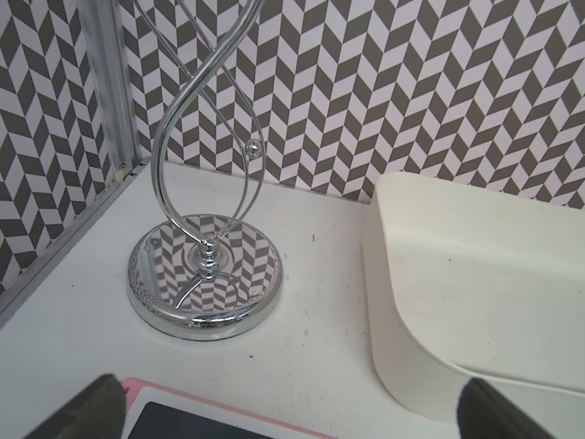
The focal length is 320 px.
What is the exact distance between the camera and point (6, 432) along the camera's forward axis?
210mm

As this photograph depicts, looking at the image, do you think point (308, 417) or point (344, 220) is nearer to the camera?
point (308, 417)

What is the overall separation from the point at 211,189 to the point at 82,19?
254 millimetres

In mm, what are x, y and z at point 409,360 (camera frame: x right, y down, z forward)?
(88, 102, 253)

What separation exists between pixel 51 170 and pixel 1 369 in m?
0.223

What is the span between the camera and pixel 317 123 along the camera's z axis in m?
0.476

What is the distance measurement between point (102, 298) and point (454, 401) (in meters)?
0.330

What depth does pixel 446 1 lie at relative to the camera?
404 mm

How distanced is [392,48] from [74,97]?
405 millimetres

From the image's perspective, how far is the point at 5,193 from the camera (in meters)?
0.314

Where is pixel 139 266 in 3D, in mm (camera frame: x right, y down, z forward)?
(-159, 47, 319)

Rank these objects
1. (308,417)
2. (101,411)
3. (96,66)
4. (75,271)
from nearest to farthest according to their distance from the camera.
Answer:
(101,411), (308,417), (75,271), (96,66)

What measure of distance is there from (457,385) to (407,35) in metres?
0.369

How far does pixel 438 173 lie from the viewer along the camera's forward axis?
0.499 metres

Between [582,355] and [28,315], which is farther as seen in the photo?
[582,355]

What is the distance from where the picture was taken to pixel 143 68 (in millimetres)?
452

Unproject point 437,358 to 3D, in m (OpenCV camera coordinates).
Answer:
(0.101, 0.093, 0.235)

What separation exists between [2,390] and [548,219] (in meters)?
0.647

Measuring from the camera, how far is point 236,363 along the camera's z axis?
27.3cm

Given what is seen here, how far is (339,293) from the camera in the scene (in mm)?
374

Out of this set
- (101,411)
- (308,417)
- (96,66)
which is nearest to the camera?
(101,411)

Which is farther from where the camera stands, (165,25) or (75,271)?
(165,25)

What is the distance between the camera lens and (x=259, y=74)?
44.9cm
